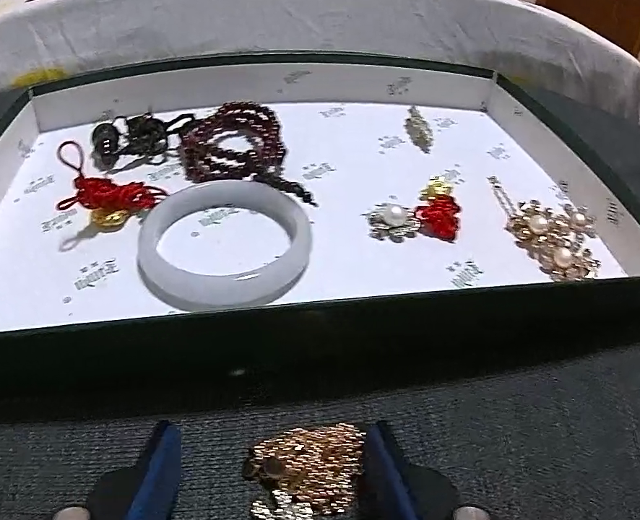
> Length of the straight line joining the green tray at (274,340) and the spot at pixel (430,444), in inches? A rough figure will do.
2
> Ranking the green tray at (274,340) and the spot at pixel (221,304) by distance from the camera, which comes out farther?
spot at pixel (221,304)
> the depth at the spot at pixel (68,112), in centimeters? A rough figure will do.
25
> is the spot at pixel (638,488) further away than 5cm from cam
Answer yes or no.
yes
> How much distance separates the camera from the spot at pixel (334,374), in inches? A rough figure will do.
5
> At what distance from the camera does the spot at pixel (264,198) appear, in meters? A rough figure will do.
0.19
